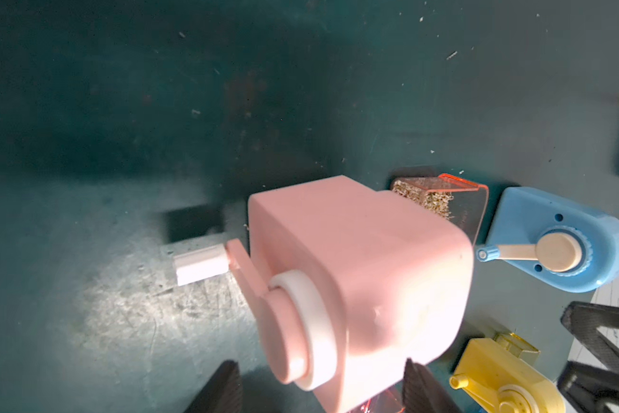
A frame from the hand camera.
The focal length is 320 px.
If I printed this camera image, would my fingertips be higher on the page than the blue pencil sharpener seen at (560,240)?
no
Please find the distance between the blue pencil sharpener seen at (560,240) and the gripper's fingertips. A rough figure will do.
8 inches
